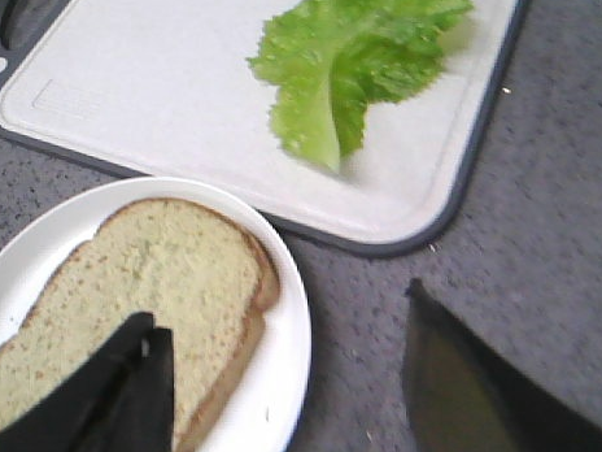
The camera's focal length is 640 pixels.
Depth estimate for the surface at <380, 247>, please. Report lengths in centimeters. Looks like 32.2cm.
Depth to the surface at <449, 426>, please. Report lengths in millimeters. About 94mm from the camera.
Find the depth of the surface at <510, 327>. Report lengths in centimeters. Depth: 30.2cm.
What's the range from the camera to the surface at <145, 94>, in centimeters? Roughly 40.2cm from the viewpoint.
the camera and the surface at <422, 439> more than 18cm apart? no
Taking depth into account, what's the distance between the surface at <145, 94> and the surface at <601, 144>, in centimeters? Approximately 26.6cm.
